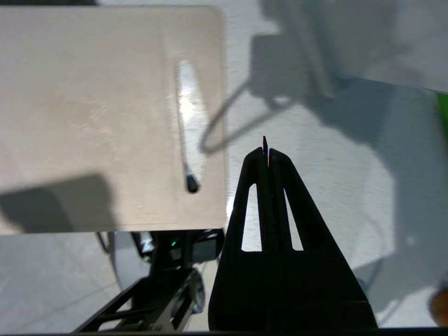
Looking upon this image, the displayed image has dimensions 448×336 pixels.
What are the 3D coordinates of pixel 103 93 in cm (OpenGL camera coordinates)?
(-13.8, 8.5, -35.0)

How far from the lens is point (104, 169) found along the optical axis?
1.252 feet

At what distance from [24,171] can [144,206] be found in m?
0.15

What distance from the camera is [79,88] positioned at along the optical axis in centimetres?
34.8

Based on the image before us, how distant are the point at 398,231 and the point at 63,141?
44.6cm

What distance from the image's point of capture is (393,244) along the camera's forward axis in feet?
1.31

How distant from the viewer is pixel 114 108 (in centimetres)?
35.6

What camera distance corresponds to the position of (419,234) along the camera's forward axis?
394 millimetres

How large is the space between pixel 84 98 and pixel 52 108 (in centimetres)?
4.1

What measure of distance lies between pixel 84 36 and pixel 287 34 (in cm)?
21.9

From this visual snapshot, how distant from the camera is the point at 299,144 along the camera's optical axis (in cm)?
35.5

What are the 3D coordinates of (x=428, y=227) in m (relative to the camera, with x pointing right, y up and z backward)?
(0.278, -0.081, -0.390)

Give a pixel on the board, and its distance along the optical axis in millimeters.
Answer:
(70,117), 360 millimeters

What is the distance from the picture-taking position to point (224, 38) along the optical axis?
12.94 inches

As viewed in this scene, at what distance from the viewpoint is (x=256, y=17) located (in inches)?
12.60
